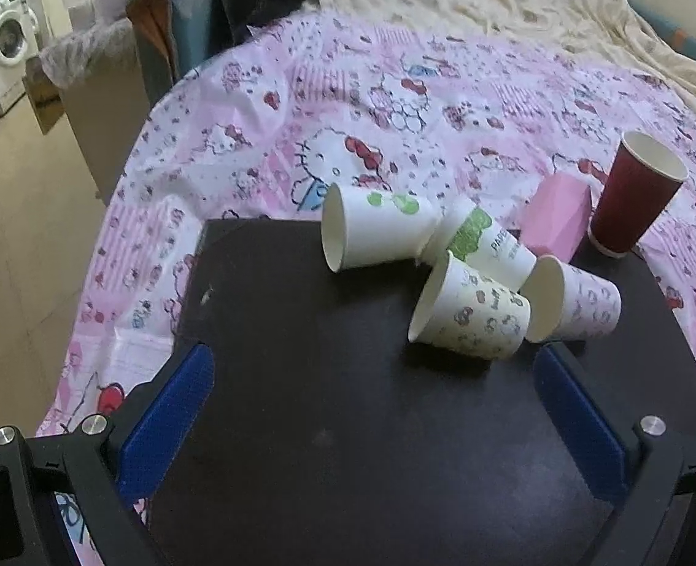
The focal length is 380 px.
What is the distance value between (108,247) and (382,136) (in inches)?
13.81

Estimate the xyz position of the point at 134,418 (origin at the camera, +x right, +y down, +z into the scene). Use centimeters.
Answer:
(-5.1, 3.4, 7.5)

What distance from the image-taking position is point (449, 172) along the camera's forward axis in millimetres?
425

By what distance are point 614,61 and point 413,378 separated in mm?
1118

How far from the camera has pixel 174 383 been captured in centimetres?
9.2

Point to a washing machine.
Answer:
[8, 38]

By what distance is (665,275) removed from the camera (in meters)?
0.337

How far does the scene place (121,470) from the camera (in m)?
0.064

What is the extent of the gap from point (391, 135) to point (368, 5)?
68.2cm

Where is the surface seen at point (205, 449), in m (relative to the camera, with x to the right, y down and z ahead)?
(-0.097, 0.115, 0.226)

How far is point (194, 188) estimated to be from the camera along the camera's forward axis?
359 millimetres

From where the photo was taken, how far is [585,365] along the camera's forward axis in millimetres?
275

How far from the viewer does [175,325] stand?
28.0cm

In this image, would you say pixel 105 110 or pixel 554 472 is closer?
pixel 554 472

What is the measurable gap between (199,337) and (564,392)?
0.255 m

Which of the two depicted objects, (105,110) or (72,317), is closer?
(105,110)

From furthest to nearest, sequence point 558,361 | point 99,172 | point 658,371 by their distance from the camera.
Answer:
point 99,172
point 658,371
point 558,361

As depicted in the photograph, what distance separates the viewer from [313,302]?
0.301 m
